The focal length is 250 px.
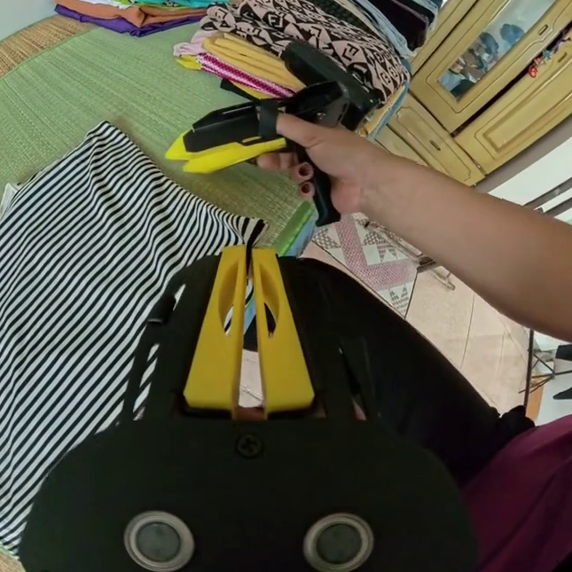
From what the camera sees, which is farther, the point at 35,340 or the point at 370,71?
the point at 370,71

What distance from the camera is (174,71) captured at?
0.471 metres

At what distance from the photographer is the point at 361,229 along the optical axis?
5.785 feet

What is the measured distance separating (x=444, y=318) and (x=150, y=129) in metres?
2.431

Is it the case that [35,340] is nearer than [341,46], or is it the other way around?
[35,340]

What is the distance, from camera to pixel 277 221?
44.9cm

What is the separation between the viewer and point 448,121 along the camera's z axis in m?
1.475

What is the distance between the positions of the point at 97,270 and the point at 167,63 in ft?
2.089

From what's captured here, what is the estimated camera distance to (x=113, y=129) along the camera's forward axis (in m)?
0.359

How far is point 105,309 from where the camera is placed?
0.999 feet

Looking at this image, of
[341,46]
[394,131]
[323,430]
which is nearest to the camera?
[323,430]

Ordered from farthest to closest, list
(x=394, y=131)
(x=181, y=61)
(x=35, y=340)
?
(x=394, y=131)
(x=181, y=61)
(x=35, y=340)

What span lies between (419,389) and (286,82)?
2.082 ft

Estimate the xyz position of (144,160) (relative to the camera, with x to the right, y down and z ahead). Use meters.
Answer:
(-0.257, -0.228, 0.370)

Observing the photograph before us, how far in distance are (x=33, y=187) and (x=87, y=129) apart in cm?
18.0

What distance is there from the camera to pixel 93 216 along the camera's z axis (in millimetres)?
320

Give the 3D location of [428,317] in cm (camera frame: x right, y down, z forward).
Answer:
(119.1, 27.8, 190.9)

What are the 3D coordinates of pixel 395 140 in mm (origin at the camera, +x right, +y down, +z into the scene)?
(993, -1207, 1815)

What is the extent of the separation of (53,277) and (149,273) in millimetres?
165

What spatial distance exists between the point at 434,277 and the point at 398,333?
6.638 feet

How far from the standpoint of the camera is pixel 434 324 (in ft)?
6.336

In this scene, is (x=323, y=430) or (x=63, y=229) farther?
(x=63, y=229)

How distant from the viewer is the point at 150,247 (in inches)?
13.62
